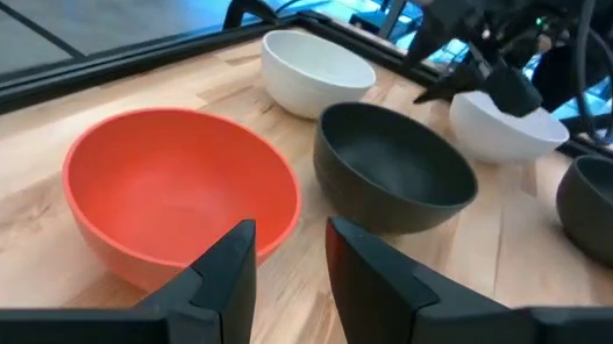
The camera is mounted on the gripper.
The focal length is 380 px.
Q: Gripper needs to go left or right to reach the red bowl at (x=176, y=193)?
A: Easy: left.
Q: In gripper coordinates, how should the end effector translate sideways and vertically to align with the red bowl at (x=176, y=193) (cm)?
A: The gripper should go 7.5 centimeters to the left and 6.8 centimeters down.
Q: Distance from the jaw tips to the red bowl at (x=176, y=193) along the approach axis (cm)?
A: 18.4 centimeters ahead.
